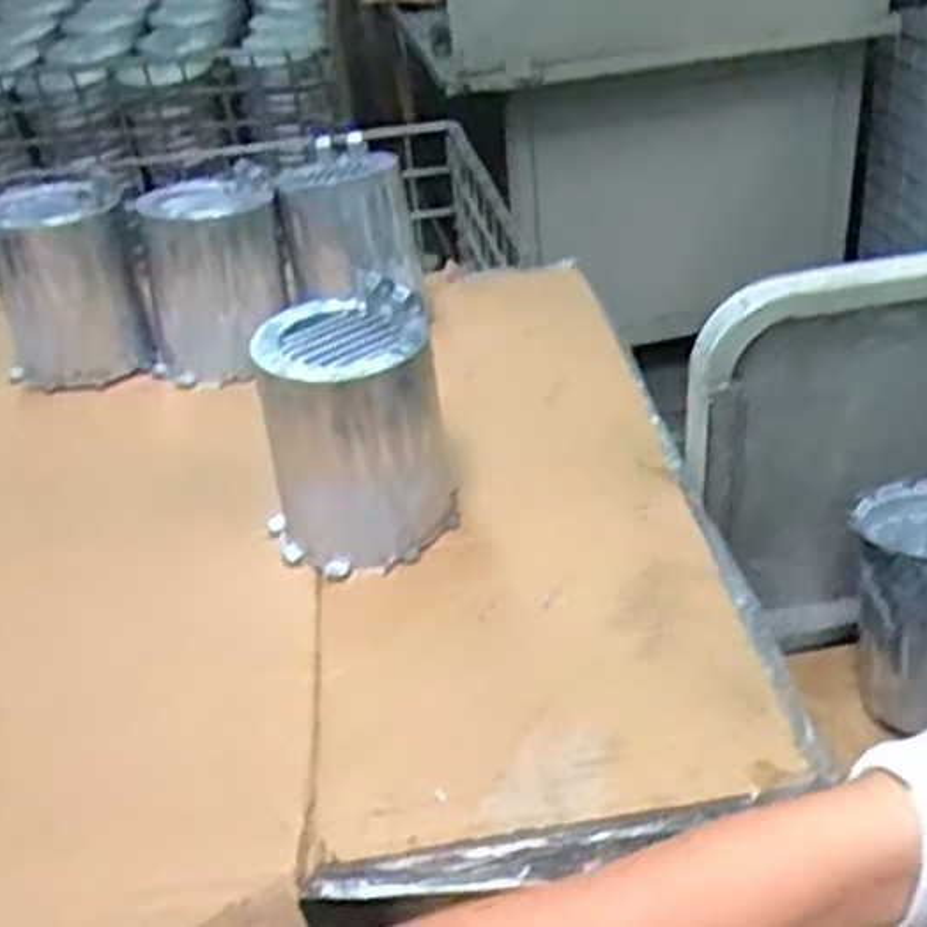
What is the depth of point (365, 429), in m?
0.532
